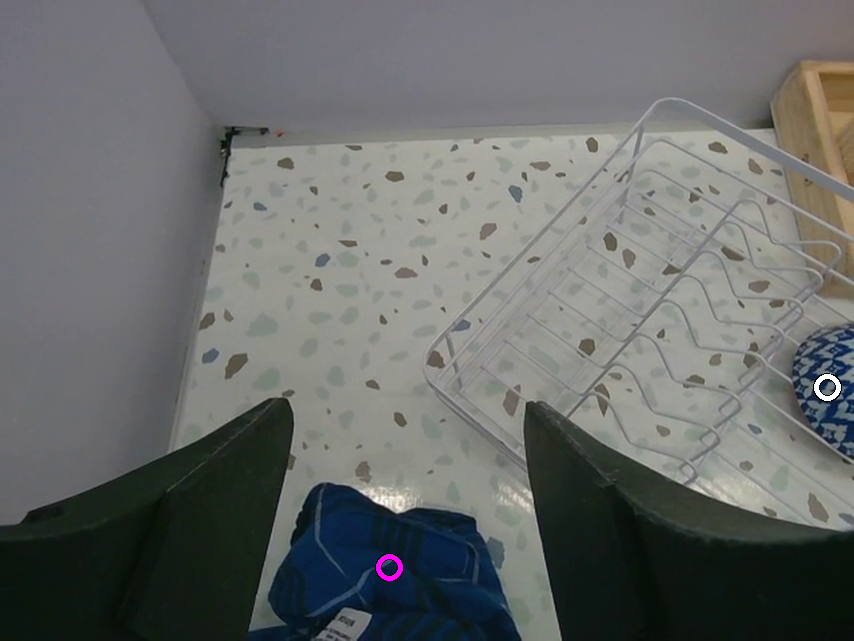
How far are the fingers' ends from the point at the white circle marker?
Roughly 14.6 inches
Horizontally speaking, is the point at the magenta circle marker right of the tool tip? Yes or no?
No
